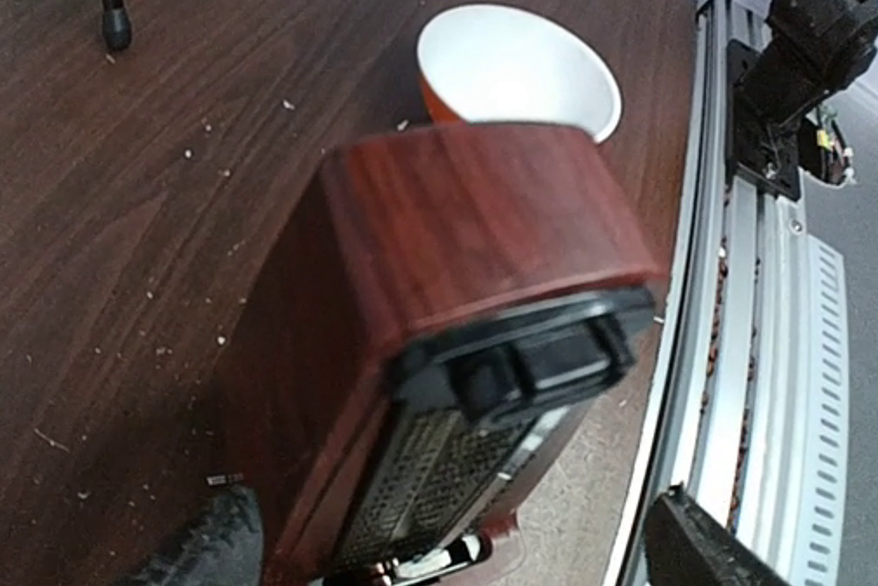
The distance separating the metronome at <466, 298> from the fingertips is 6 centimetres.
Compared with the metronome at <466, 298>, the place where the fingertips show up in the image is lower.
